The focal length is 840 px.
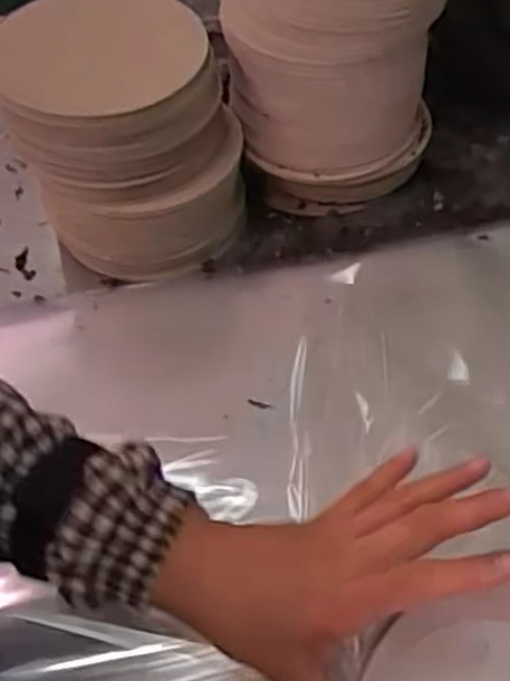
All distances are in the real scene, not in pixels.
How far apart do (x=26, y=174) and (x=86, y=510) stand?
0.463 m

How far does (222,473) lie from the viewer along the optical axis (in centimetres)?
60.1

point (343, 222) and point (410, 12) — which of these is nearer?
point (410, 12)

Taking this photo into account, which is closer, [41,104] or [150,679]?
[150,679]

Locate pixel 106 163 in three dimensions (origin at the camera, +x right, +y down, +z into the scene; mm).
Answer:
(-103, -123, 586)

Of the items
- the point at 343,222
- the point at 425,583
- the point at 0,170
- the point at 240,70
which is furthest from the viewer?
the point at 0,170

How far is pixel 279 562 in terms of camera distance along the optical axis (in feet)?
1.304

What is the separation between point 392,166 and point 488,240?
0.326 ft

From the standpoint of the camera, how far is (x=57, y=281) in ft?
2.261

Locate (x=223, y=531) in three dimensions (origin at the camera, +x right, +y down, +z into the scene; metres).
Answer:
(-0.015, 0.093, 0.411)

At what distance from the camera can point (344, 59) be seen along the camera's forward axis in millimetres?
581

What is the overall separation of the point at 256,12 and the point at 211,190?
5.35 inches

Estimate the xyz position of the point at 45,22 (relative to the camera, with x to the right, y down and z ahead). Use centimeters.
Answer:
(-15.1, -23.0, 61.1)

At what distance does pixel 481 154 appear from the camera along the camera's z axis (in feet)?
2.463

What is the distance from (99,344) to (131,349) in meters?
0.025

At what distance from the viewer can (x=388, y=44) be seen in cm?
57.3

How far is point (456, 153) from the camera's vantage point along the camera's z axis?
2.444 ft

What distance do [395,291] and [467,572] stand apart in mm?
291

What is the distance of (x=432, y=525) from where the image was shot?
39.9cm

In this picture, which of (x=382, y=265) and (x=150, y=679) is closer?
(x=150, y=679)

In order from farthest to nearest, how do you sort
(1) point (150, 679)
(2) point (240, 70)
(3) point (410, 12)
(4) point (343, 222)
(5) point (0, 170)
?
(5) point (0, 170), (4) point (343, 222), (2) point (240, 70), (3) point (410, 12), (1) point (150, 679)

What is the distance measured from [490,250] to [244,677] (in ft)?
1.225

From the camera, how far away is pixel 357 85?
59.9 cm
